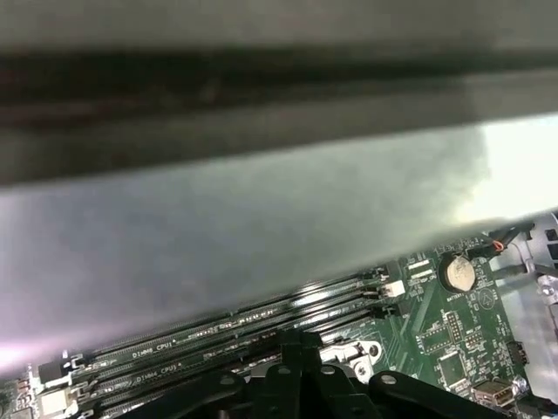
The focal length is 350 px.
(1) At what distance from the camera does the round silver coin-cell battery at (458, 273) appear?
Solution: 0.201 meters
(2) At what distance from the camera does the motherboard at (436, 341) appear?
Solution: 0.194 meters
(3) At what distance from the camera does the surface at (414, 346) appear?
Solution: 0.189 meters
(4) At what distance from the camera does the surface at (132, 374) appear?
Solution: 0.144 meters
(5) At what distance from the camera does the surface at (546, 288) appear?
Solution: 0.242 meters
(6) At what distance from the camera does the surface at (424, 328) appear?
Solution: 0.193 meters
(7) Tell me the distance from the viewpoint to the surface at (63, 363).
Solution: 0.127 meters
